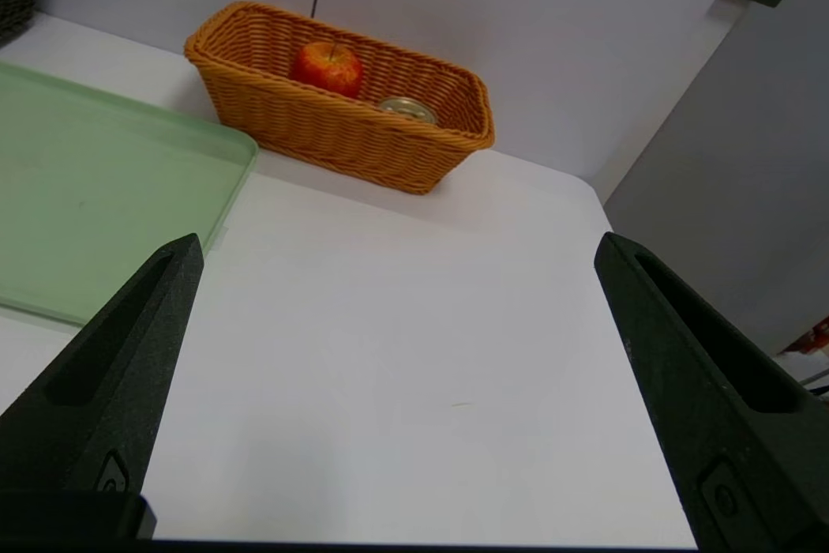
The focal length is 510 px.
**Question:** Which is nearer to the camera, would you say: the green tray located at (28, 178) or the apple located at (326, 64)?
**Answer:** The green tray

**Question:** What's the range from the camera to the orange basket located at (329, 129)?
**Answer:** 0.478 metres

